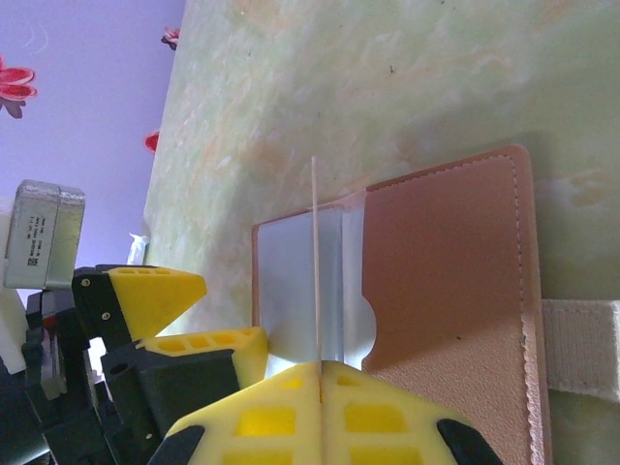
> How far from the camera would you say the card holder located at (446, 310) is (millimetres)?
Roughly 115 mm.
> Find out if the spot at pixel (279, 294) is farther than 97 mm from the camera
Yes.
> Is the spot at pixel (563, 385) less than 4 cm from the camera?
No.
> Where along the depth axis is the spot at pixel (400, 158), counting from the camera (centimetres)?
Roughly 15.0 cm.
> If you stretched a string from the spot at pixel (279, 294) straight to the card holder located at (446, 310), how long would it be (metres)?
Roughly 0.094 m.
